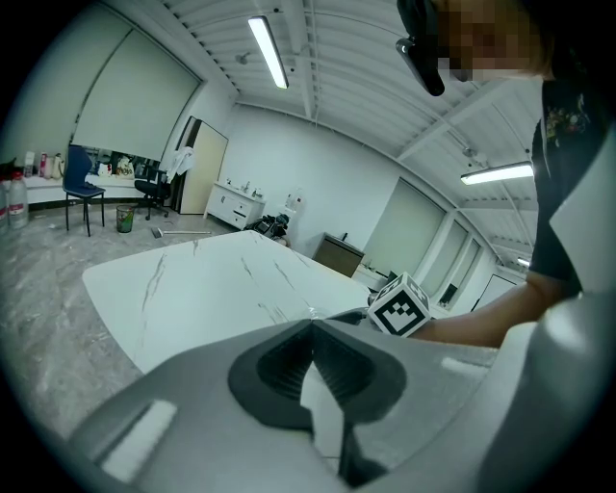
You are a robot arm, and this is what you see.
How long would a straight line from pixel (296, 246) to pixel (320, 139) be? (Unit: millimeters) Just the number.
2368
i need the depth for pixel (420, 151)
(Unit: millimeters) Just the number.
2013
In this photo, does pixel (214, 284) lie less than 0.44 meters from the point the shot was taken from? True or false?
true
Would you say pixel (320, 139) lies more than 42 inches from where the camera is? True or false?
true
